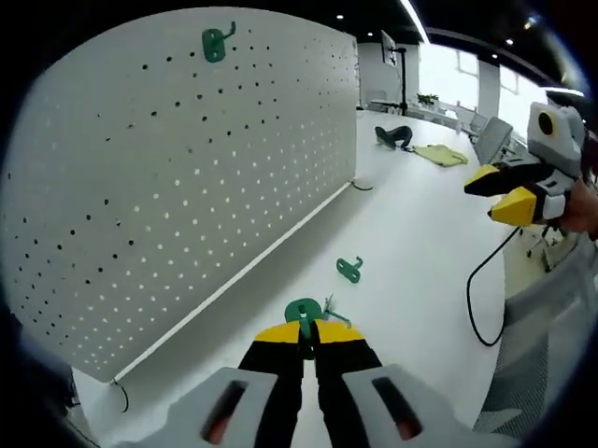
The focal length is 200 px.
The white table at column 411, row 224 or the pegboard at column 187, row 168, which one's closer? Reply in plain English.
The pegboard is the nearer one.
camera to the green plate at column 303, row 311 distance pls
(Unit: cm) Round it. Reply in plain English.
The green plate at column 303, row 311 sits about 12 centimetres away.
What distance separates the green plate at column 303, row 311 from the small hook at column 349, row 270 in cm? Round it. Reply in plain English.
Looks like 16 centimetres.
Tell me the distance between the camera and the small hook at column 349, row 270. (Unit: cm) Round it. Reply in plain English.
The small hook at column 349, row 270 sits about 27 centimetres away.
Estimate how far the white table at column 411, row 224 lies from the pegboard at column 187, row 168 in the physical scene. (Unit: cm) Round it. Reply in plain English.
Roughly 39 centimetres.
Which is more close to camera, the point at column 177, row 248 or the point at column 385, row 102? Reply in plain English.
The point at column 177, row 248 is closest.
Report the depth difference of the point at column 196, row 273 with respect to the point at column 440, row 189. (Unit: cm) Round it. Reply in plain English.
My estimate is -22 centimetres.
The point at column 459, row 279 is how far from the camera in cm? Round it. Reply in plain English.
Maybe 24 centimetres.
